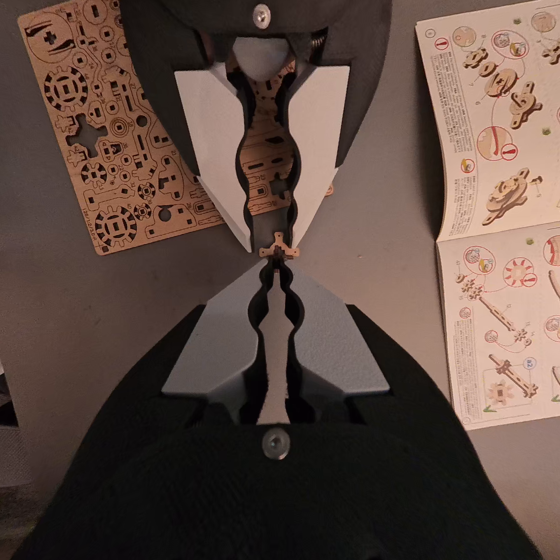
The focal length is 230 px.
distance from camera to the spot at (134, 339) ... 18.4 centimetres.
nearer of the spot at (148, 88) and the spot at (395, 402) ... The spot at (395, 402).
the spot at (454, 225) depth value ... 16.5 centimetres.
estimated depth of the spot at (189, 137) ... 10.5 centimetres.
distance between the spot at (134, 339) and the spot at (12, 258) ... 10.9 centimetres.
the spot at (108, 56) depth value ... 16.0 centimetres.
